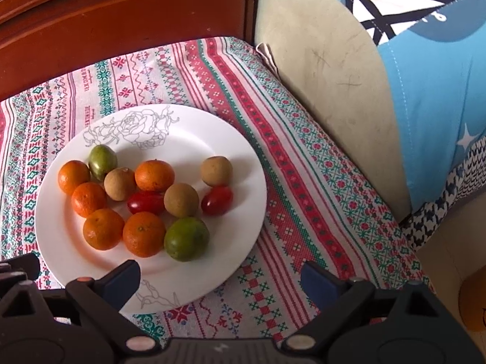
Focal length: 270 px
Q: Answer down or up: on screen, which way is the brown kiwi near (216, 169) from the green fruit near (186, 240)?
A: Up.
Q: Which way must the orange near (143, 232) move to reach the brown kiwi, left or right?
A: Right.
Q: Which direction in the image, down or up, should the white plate near (182, 136) be moved toward the orange near (143, 232)?
A: Down.
Q: Hey, can you tell me if the brown kiwi is wider than 1 cm?
A: Yes.
Q: Is the green fruit near (186, 240) more than 2 cm wide?
A: Yes.
